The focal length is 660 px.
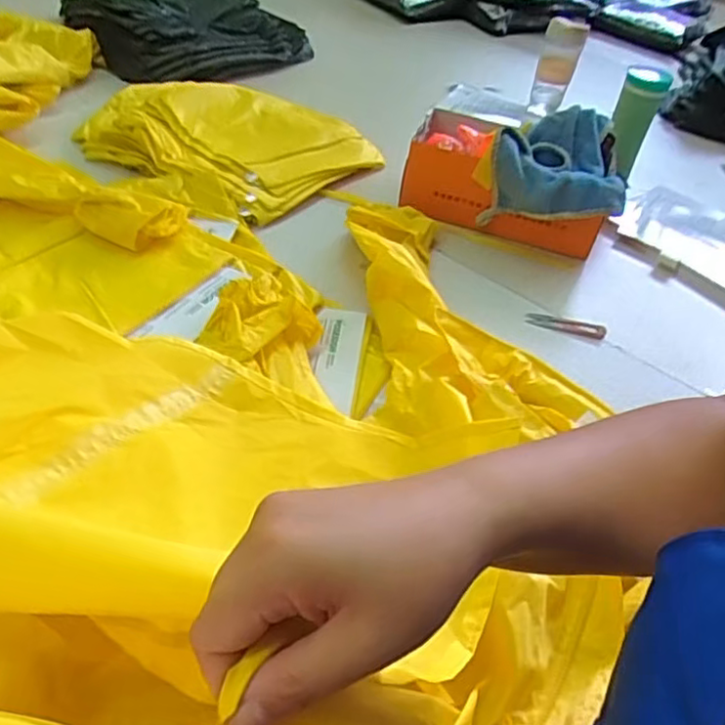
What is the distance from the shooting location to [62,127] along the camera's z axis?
1140 millimetres

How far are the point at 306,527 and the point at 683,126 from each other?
1.820 meters

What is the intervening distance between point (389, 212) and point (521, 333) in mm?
278

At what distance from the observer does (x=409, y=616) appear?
8.90 inches

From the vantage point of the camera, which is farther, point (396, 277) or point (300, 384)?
point (396, 277)

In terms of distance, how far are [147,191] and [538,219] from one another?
59.1cm

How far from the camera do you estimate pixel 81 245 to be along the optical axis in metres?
0.835

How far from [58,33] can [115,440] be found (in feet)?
3.563

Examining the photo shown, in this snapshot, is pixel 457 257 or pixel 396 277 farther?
pixel 457 257

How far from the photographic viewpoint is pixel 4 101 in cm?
100.6

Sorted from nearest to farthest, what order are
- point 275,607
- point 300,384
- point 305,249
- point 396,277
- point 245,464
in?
point 275,607 < point 245,464 < point 300,384 < point 396,277 < point 305,249

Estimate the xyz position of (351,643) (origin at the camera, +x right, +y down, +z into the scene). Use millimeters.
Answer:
(-4, 94, 220)

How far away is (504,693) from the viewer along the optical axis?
434 millimetres

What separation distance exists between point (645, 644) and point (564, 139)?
3.423ft

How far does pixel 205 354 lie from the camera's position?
2.204 ft

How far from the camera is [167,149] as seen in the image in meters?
1.030

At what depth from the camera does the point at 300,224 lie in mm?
1006

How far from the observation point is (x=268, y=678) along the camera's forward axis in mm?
223

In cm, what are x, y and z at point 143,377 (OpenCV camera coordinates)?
(-19.3, 1.3, 57.9)

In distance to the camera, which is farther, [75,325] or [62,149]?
[62,149]

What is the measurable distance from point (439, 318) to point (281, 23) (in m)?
1.082

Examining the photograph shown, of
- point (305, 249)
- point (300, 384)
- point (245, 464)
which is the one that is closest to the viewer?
point (245, 464)

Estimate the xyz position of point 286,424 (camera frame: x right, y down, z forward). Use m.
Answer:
(-0.073, 0.059, 0.631)
